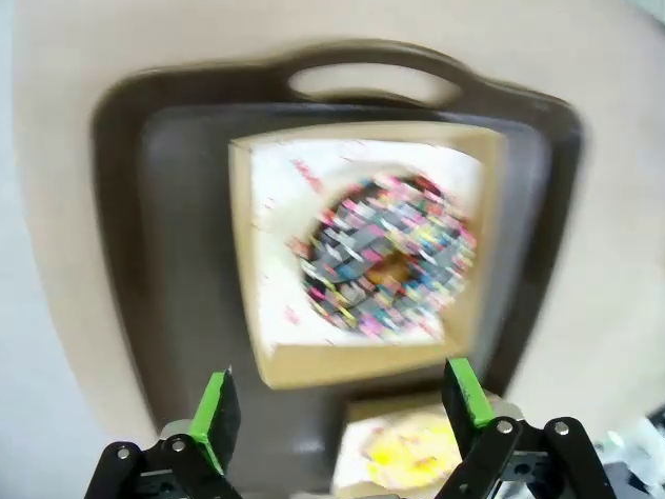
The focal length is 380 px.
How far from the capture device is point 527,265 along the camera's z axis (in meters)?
0.255

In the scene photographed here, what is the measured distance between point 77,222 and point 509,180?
10.91 inches

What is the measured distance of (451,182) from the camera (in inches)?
7.95

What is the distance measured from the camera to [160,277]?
0.711ft

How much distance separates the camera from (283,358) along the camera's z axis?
0.751 feet

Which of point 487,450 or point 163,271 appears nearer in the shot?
point 487,450

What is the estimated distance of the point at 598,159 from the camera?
239 mm

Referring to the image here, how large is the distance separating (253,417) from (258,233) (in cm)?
15.8

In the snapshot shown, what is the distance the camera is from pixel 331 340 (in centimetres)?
24.1

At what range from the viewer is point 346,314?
0.194 metres

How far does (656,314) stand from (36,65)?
0.637 m

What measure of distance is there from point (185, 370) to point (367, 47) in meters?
0.232

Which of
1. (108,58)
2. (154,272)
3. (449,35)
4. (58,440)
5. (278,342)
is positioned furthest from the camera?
(58,440)

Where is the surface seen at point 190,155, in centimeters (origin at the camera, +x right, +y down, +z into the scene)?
(-7.7, -5.1, 19.3)

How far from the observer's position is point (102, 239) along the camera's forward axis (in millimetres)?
180

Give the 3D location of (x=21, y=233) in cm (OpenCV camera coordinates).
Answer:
(-20.3, -1.2, 19.0)

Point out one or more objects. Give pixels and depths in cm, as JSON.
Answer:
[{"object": "sprinkled donut", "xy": [388, 255], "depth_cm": 18.5}]

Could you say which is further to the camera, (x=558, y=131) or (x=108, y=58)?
(x=558, y=131)
